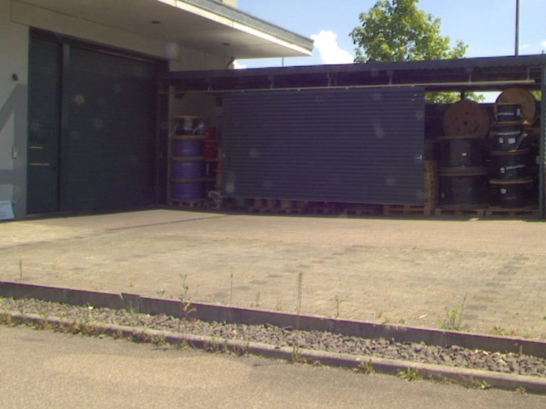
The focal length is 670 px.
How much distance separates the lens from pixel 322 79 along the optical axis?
742 inches

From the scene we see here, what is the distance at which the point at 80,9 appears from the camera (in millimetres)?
15757

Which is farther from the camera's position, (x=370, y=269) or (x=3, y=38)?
(x=3, y=38)

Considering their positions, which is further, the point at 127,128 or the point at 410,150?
the point at 127,128

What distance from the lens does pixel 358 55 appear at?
26.5 metres

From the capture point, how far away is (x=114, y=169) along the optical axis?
18564 mm

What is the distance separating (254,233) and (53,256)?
4043 mm

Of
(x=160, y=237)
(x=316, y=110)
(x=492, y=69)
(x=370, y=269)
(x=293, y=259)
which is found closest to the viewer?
(x=370, y=269)

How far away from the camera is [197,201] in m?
19.7

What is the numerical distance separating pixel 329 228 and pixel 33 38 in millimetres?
8157

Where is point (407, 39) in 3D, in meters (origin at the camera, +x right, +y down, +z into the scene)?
(5.20, -6.11, 25.07)

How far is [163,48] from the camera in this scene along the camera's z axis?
19.5 m

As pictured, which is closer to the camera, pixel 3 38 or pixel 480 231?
pixel 480 231

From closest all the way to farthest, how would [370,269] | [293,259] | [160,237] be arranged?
[370,269]
[293,259]
[160,237]

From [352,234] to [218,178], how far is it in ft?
26.6

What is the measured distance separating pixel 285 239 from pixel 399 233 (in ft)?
7.51

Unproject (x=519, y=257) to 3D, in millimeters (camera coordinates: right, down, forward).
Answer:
(3498, 721, 9320)

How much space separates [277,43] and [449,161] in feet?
21.4

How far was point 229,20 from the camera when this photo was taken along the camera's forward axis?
17.0 metres

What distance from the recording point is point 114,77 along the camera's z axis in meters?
18.4

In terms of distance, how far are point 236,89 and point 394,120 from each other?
7085 millimetres

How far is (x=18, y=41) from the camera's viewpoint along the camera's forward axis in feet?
49.5

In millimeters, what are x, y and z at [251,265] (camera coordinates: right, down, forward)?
(-266, 755, 8892)
